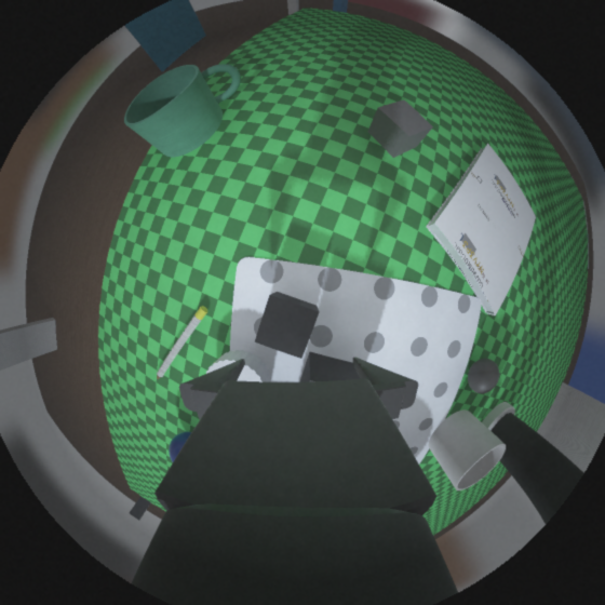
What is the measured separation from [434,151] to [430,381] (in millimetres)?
268

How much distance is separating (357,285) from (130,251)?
262 mm

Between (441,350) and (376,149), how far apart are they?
22.5 centimetres

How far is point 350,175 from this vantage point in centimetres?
16.7

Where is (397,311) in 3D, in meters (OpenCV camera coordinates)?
(0.090, 0.009, 0.180)

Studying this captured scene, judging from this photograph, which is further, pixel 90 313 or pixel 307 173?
pixel 90 313

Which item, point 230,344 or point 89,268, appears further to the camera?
point 89,268

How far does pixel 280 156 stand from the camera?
0.166m

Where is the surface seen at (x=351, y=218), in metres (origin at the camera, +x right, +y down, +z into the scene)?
(0.045, -0.076, 0.173)

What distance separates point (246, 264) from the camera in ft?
0.587

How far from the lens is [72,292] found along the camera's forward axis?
3.238ft

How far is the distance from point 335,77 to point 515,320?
41.4 cm

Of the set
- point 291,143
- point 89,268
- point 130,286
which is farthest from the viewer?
point 89,268

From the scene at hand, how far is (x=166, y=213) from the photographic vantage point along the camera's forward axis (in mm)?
175

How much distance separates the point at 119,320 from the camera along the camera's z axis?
0.192m

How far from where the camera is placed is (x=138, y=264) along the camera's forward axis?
0.598 feet

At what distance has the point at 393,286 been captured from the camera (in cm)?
17.8

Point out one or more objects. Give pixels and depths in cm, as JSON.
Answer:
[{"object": "book", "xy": [485, 228], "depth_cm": 15.1}, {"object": "pencil", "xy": [182, 340], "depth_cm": 18.2}, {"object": "mug", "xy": [464, 448], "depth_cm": 13.8}, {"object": "ball", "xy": [483, 376], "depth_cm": 15.2}, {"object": "cube", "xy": [286, 324], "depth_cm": 14.6}]
